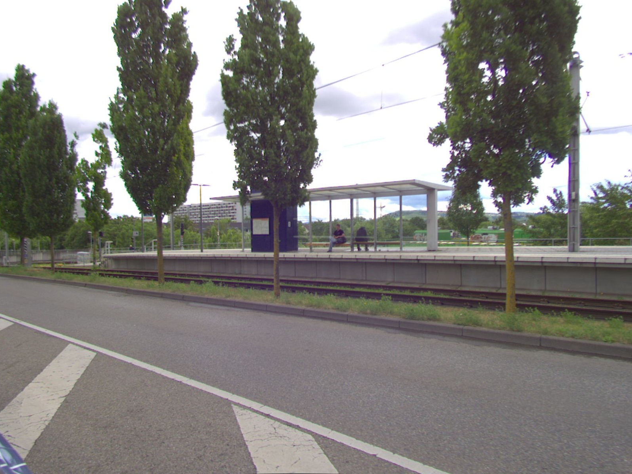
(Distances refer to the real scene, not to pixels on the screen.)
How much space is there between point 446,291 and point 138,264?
2106 centimetres

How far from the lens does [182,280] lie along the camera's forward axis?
19604 millimetres

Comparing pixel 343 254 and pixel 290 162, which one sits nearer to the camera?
pixel 290 162

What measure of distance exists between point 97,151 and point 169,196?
6.27 m

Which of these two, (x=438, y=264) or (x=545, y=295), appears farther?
(x=438, y=264)

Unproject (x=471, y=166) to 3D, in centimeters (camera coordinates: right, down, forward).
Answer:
(274, -121, 711)

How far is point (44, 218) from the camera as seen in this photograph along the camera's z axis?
19439 millimetres

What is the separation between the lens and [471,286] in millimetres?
13091

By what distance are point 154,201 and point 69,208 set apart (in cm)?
1075

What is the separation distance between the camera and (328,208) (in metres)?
18.7

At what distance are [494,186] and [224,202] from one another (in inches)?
618

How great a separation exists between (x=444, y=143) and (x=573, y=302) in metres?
5.92

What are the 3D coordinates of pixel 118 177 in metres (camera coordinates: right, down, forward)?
(-6.67, -1.95, 12.99)

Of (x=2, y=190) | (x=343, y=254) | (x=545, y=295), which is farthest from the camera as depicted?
(x=2, y=190)

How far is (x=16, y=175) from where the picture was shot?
885 inches

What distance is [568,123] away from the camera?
642 centimetres

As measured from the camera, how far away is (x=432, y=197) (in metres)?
15.8

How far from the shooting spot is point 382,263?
47.6 ft

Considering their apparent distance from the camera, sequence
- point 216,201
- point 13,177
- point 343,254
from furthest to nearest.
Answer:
point 13,177 → point 216,201 → point 343,254

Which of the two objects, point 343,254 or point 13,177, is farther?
point 13,177

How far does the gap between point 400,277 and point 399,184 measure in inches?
130

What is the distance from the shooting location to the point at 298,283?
15640 mm

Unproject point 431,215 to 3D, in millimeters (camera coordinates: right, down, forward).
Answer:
(4591, -820, 15858)
